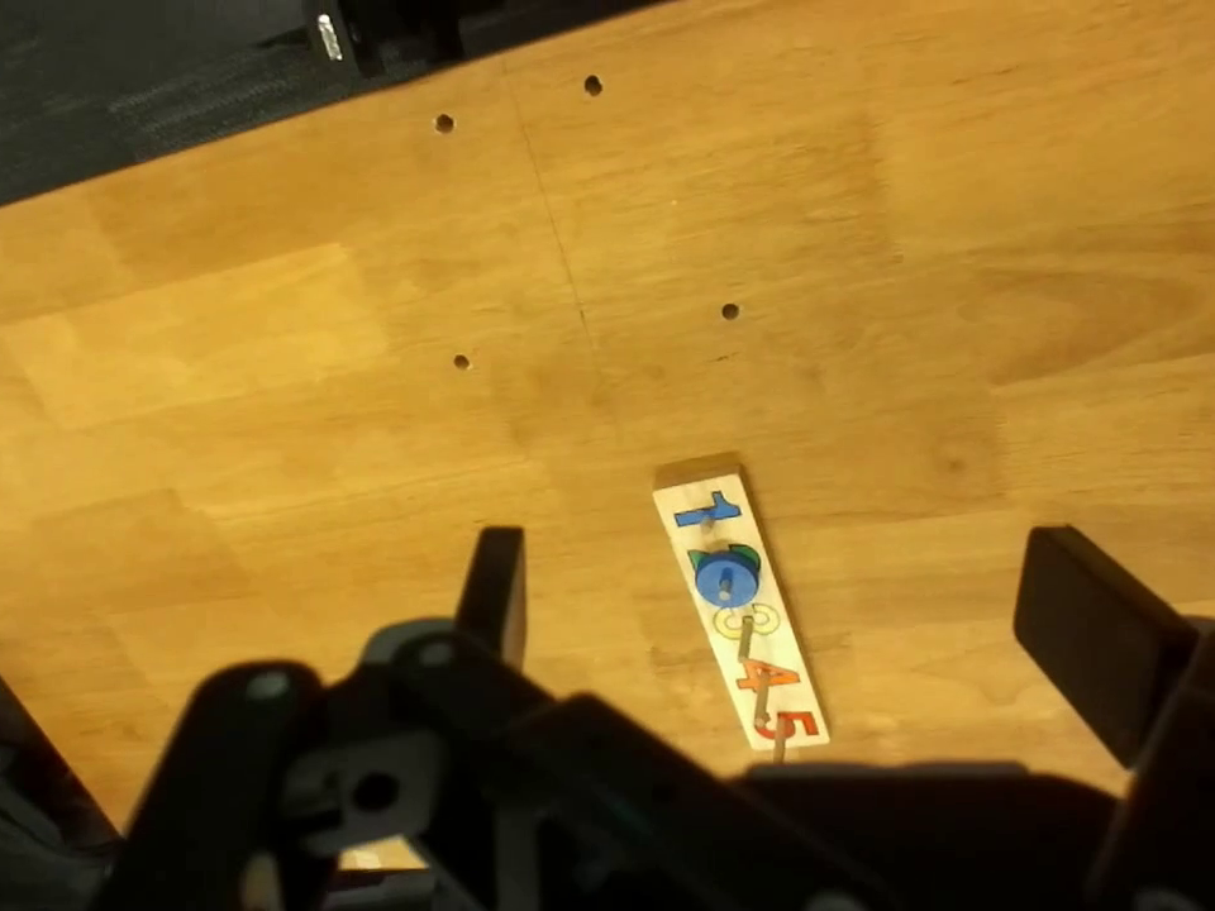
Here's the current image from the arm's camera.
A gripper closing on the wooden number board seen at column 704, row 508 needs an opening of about 5.6 cm.
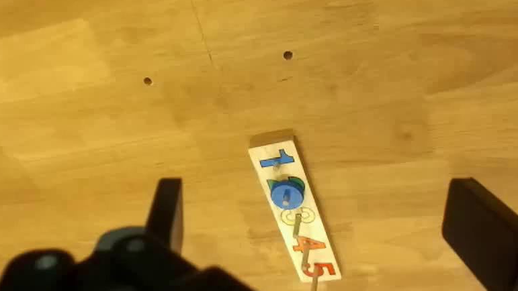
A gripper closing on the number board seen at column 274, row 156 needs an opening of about 5.5 cm.
